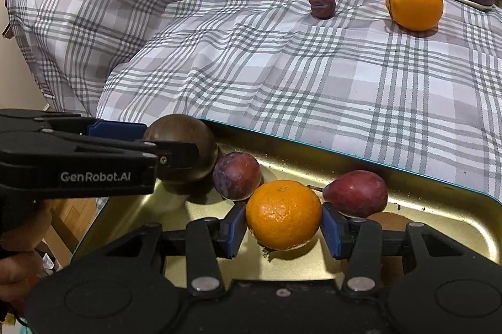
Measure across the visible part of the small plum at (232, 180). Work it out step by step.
Real size: about 3.9 cm
Opposite edges: (221, 194), (253, 156)
Size in the image = sqrt((253 - 221)^2 + (194 - 156)^2) = 50 px
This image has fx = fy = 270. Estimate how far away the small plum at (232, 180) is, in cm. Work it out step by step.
Distance = focal length * real size / size in the image = 270 * 3.9 / 50 = 21.1 cm
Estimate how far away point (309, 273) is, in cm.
17.1
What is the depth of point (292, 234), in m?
0.13
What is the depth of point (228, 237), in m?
0.10
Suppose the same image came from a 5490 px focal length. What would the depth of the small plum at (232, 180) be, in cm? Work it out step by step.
Distance = focal length * real size / size in the image = 5490 * 3.9 / 50 = 428.2 cm
